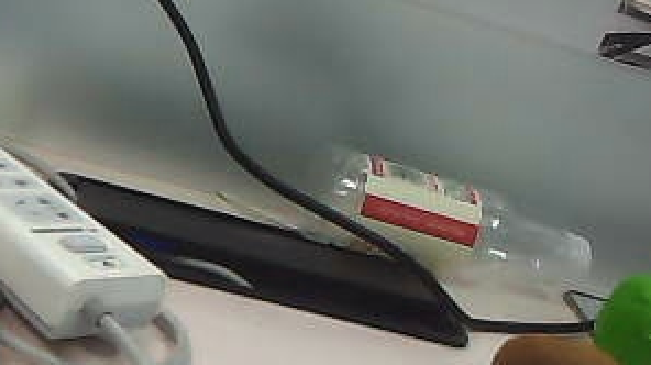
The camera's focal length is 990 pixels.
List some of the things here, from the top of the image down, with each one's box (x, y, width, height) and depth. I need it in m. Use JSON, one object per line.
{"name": "clear plastic bottle", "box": [321, 150, 271, 136], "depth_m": 0.652}
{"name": "black monitor base", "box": [68, 174, 398, 171], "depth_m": 0.586}

